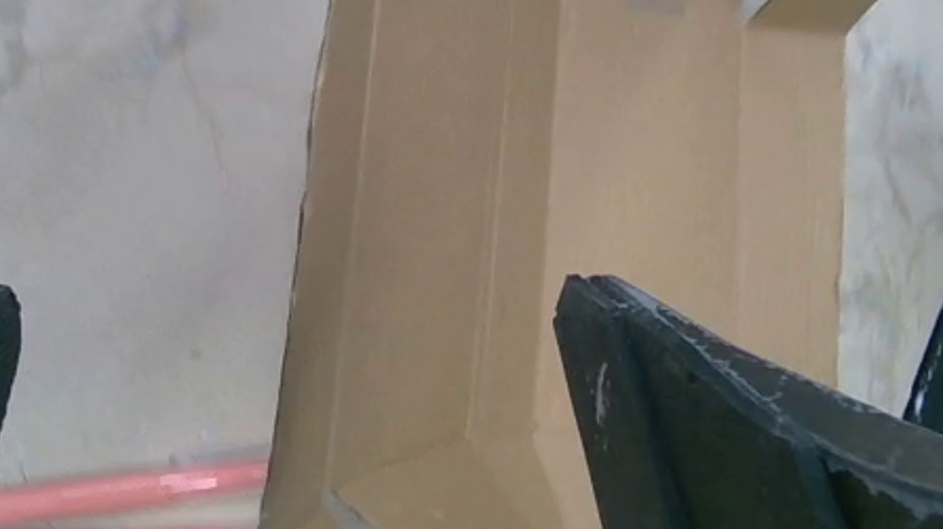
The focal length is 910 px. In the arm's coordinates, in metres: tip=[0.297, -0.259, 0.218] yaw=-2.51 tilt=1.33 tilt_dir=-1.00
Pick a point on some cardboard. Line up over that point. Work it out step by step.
Cardboard: at (570, 125)
Going straight down, the gripper lands at: (203, 464)
Gap right in the picture ≈ 0.144 m
Gap up in the picture ≈ 0.140 m
Picture right, in the arm's axes = (cos(yaw), sin(yaw)) = (cos(-2.51), sin(-2.51)) = (-0.807, -0.590)
Picture up, in the arm's axes = (-sin(yaw), cos(yaw)) = (0.590, -0.807)
Move = gap right × picture right + gap up × picture up = 0.144 × (-0.807, -0.590) + 0.140 × (0.590, -0.807) = (-0.034, -0.198) m
New position = tip + move = (0.297, -0.259) + (-0.034, -0.198) = (0.263, -0.457) m
Length of the move = √((-0.034)² + (-0.198)²) = 0.201 m
Lined up before moving (within 0.02 m)? 0.201 ≥ 0.02, so no
